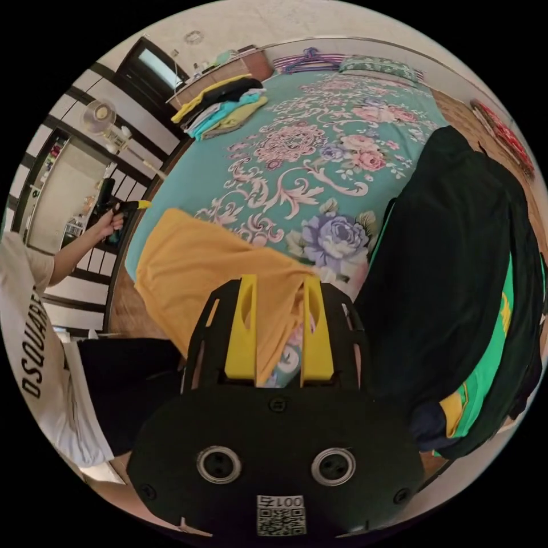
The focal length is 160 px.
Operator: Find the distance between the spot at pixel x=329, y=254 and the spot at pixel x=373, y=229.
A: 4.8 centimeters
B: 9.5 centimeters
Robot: B
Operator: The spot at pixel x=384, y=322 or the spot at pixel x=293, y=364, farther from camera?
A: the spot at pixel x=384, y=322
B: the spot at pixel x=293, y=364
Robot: B
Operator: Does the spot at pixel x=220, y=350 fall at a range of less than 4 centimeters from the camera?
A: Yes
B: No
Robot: B
